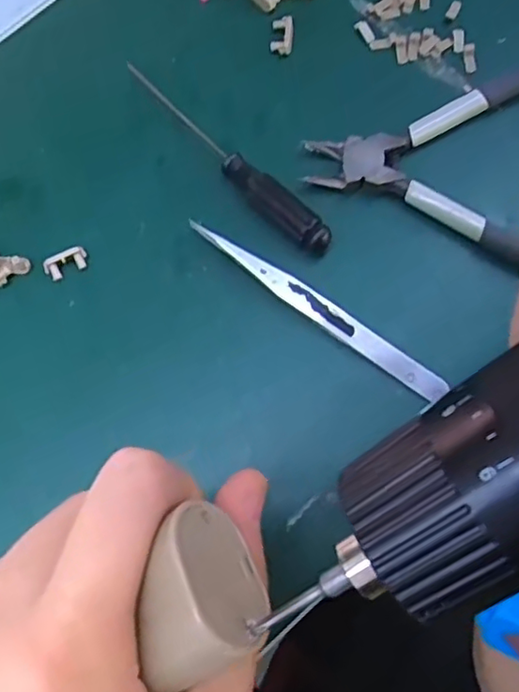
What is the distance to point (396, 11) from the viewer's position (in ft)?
0.97

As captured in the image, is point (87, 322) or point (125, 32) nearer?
point (87, 322)

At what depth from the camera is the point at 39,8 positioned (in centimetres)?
31.4

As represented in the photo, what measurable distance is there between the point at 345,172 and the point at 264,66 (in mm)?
73

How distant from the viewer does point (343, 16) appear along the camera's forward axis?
30.0 centimetres

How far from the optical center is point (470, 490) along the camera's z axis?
0.09 metres

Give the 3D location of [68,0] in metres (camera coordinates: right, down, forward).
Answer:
(-0.096, -0.174, 0.313)

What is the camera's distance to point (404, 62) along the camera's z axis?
0.29 m

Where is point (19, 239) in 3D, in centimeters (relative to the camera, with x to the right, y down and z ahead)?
(-11.1, -4.9, 28.6)

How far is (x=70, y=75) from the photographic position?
30.5 cm

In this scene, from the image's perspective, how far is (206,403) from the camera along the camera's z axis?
266mm

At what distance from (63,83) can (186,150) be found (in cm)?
7.3

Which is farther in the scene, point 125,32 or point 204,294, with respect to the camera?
point 125,32

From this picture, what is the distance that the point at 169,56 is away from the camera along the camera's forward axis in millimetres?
305

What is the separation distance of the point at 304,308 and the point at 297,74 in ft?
0.39

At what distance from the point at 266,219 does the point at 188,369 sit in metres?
0.08

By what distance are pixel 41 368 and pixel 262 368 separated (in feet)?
0.33

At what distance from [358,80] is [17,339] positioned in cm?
19.8

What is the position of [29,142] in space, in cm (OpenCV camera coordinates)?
(-11.1, -9.9, 30.0)

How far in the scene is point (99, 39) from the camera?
1.011 ft

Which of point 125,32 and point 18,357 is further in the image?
point 125,32
